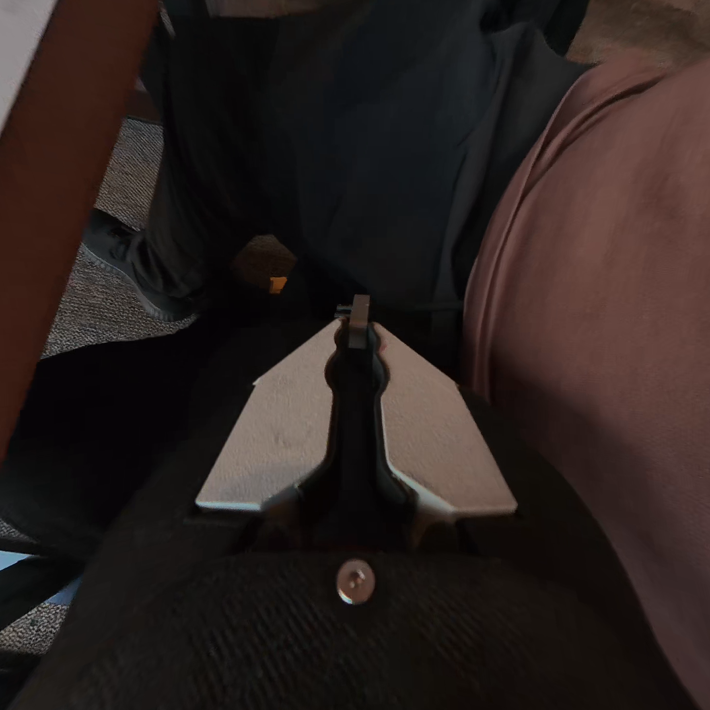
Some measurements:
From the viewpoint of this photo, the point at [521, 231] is 5.9 inches away.
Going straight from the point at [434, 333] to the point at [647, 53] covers 60.9 inches.
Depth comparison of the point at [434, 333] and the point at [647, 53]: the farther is the point at [647, 53].
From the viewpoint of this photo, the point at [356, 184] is 8.2 inches away.
